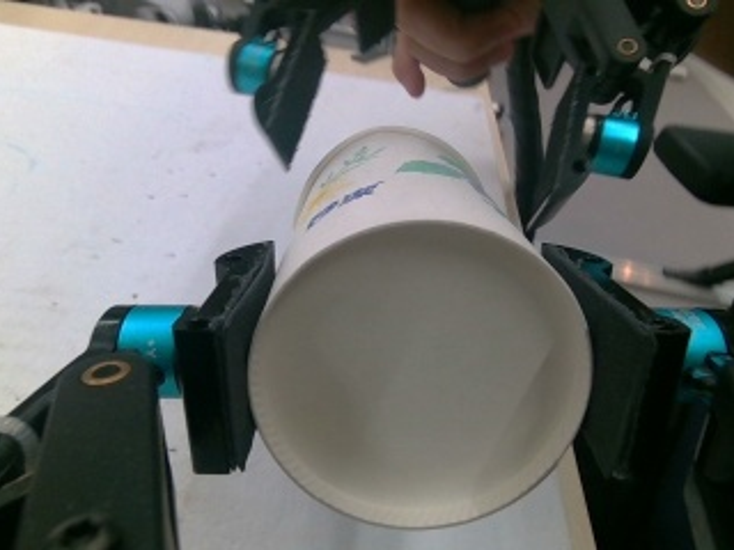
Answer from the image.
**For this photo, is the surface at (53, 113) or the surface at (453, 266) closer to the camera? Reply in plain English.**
Between the surface at (53, 113) and the surface at (453, 266), the one closer to the camera is the surface at (453, 266).

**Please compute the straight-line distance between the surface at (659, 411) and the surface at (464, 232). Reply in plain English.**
The surface at (659, 411) and the surface at (464, 232) sit about 4.0cm from each other.

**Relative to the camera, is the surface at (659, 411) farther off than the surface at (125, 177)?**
No.

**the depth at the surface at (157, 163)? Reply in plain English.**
From the lens, the surface at (157, 163) is about 32.4cm away.

